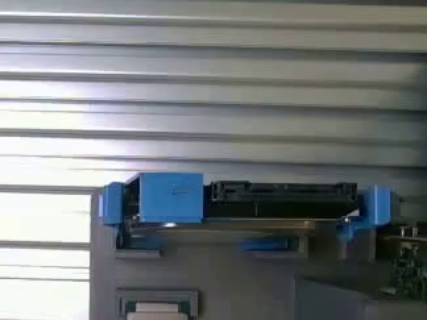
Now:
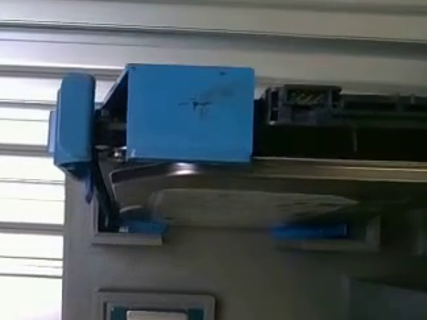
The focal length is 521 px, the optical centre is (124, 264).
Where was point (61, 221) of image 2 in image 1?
[87, 240]
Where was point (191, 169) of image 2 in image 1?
[172, 224]
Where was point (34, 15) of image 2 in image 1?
[65, 92]
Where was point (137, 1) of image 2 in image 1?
[139, 82]
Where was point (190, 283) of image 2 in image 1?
[181, 283]
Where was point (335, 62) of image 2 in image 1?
[281, 122]
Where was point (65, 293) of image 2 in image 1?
[92, 292]
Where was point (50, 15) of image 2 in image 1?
[77, 92]
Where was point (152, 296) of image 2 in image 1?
[154, 293]
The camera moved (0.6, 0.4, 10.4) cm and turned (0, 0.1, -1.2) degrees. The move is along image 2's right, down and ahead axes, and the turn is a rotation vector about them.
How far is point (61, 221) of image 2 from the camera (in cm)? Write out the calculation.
Match in image 1: (87, 240)
Lens distortion: small
With the camera's turn undone = (87, 240) rotated by (0, -0.1, 1.2) degrees = (87, 239)
Parallax in x = 87 − 61 = 26 px
Pixels from centre = 87 − 124 = -37 px
Depth = (focal length × move right − pixels from centre × move ahead) ÷ parallax = (521 × 0.6 − (-37) × 10.4) ÷ 26 = (312.6 − (-384.8)) ÷ 26 = 697.4 ÷ 26 = 26.8 cm
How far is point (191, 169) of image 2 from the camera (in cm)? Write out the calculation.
Match in image 1: (172, 224)
Lens distortion: small
With the camera's turn undone = (172, 224) rotated by (0, -0.1, 1.2) degrees = (172, 225)
Parallax in y = 225 − 169 = 56 px
Pixels from centre = 225 − 264 = -39 px
Depth = (focal length × move down − pixels from centre × move ahead) ÷ parallax = (521 × 0.4 − (-39) × 10.4) ÷ 56 = (208.4 − (-405.6)) ÷ 56 = 614 ÷ 56 = 11.0 cm
